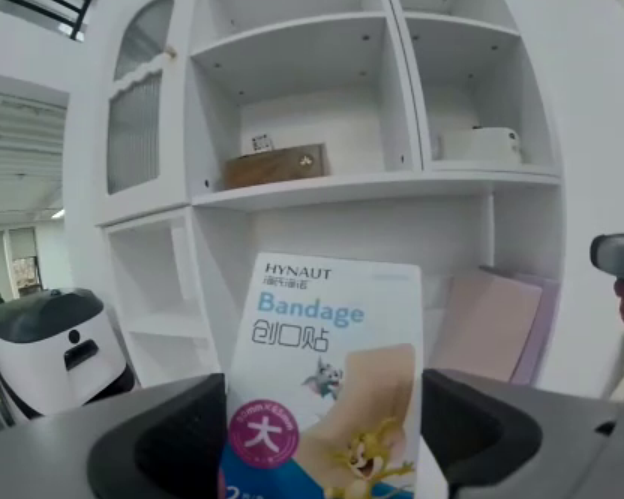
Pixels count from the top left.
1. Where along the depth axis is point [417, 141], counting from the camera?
Roughly 32.8cm from the viewpoint.
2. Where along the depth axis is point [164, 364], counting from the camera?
Roughly 55.4cm from the viewpoint.
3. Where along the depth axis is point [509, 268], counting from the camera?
Roughly 46.5cm from the viewpoint.
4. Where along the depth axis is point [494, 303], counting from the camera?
Roughly 38.3cm from the viewpoint.
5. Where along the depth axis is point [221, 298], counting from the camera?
Roughly 46.4cm from the viewpoint.
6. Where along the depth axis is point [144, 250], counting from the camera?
Roughly 55.4cm from the viewpoint.
